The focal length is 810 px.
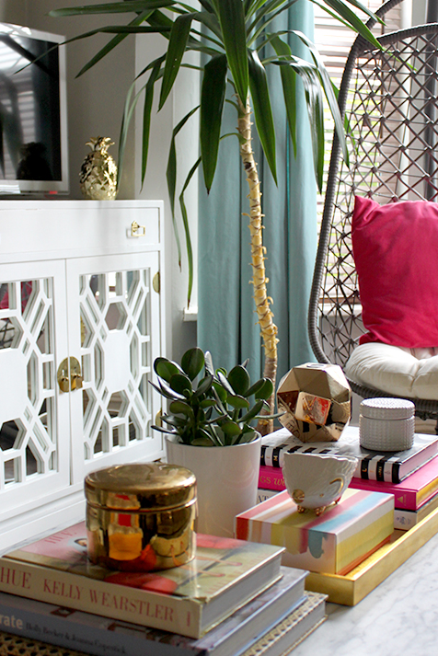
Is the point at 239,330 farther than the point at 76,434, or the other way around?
the point at 239,330

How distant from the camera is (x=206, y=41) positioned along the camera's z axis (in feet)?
8.72

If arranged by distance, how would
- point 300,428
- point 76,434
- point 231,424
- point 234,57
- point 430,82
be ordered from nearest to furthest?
point 231,424, point 300,428, point 234,57, point 76,434, point 430,82

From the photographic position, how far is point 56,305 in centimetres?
209

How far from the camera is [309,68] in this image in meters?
2.13

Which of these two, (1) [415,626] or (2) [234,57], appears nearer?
(1) [415,626]

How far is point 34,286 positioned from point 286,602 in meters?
1.45

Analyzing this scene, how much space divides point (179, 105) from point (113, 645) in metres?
2.24

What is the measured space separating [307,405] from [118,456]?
52.4 inches

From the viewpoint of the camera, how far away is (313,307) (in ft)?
7.16

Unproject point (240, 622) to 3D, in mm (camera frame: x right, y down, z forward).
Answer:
(17, 233, 648)

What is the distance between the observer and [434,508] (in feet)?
3.27

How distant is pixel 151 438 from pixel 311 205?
2.95 feet

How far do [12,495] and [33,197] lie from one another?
3.03 ft

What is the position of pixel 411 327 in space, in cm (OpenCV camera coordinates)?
(49, 0, 204)

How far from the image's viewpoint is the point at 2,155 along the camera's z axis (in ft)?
7.26

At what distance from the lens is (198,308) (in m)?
2.69

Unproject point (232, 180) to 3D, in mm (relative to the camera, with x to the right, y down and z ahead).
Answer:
(44, -485, 2644)

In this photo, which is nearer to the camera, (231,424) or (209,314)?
(231,424)

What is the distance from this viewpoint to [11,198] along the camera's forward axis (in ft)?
7.96

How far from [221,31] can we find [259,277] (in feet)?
2.12

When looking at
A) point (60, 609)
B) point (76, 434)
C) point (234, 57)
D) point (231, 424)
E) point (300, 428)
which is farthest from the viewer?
point (76, 434)

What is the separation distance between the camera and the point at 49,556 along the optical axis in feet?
2.36
